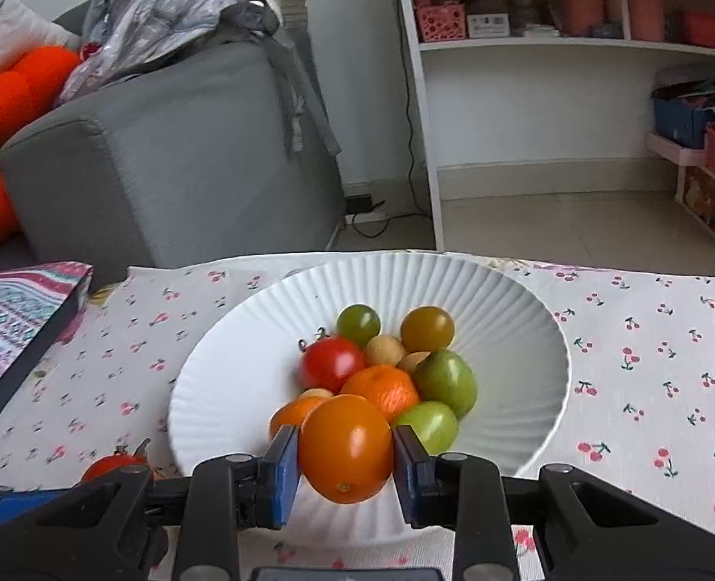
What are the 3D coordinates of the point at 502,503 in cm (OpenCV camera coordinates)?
(2.6, 3.7, 7.5)

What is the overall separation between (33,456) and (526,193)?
128.8cm

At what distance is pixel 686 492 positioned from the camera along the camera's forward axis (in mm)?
183

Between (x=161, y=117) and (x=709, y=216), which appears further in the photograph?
(x=709, y=216)

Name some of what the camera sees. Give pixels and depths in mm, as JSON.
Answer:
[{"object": "plate", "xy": [516, 339], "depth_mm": 254}]

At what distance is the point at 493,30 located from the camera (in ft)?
3.096

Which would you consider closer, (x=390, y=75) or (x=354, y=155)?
(x=390, y=75)

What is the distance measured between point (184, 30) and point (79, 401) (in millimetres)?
534

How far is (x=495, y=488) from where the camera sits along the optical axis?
0.267ft

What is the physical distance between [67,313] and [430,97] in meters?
1.048

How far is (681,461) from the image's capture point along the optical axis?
0.199 meters

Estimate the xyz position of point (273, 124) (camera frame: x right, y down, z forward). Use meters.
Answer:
(-0.140, -0.285, 0.779)

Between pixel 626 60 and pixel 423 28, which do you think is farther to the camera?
pixel 626 60

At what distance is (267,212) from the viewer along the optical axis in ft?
2.445

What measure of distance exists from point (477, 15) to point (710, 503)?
105.2 centimetres

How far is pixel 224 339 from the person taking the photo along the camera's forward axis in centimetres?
29.3

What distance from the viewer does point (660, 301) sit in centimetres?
30.0

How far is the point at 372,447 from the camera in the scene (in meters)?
0.130
